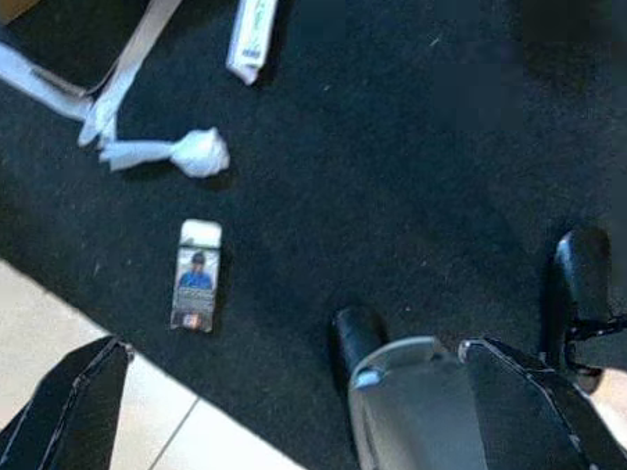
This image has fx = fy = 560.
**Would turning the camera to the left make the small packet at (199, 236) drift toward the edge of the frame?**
no

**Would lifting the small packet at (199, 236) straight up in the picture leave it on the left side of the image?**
yes

